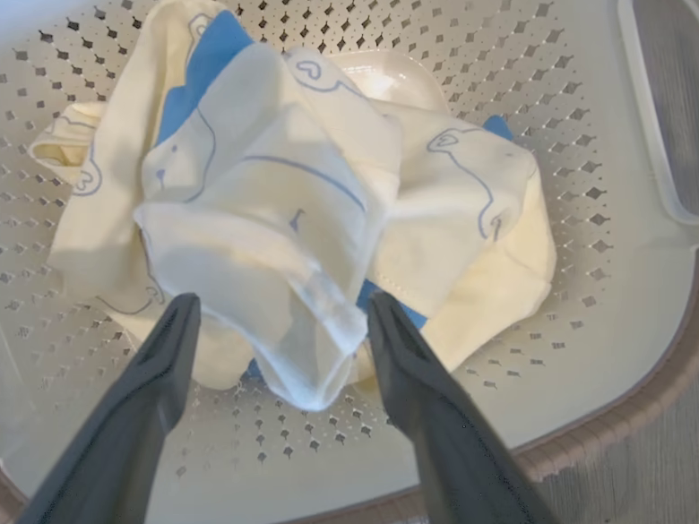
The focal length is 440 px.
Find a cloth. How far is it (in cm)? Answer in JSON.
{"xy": [281, 196], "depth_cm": 12.7}
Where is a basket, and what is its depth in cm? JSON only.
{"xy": [500, 1], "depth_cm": 20.7}
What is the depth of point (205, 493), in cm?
17.7
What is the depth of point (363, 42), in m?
0.273
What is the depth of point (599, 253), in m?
0.195
